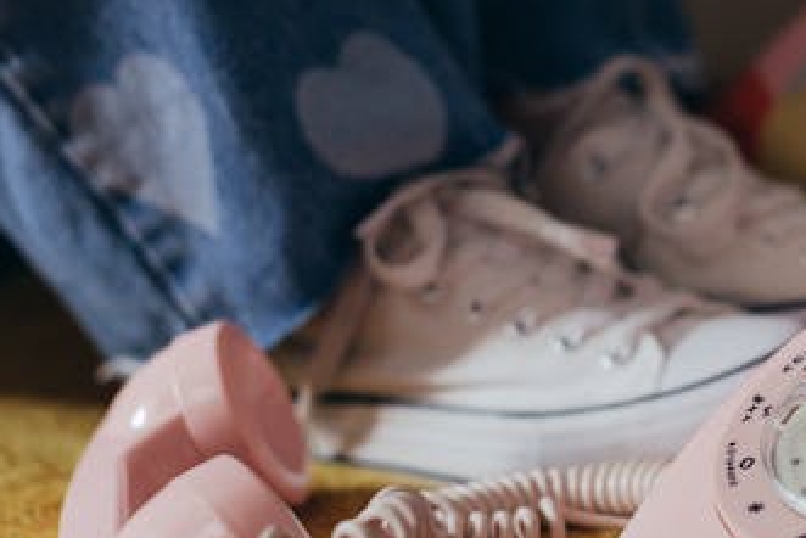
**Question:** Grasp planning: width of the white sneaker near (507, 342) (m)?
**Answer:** 0.084 m

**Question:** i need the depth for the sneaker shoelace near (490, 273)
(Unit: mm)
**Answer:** 892 mm

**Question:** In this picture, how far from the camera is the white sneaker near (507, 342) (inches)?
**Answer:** 34.7 in

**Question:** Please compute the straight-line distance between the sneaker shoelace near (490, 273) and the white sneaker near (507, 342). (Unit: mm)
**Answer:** 24 mm

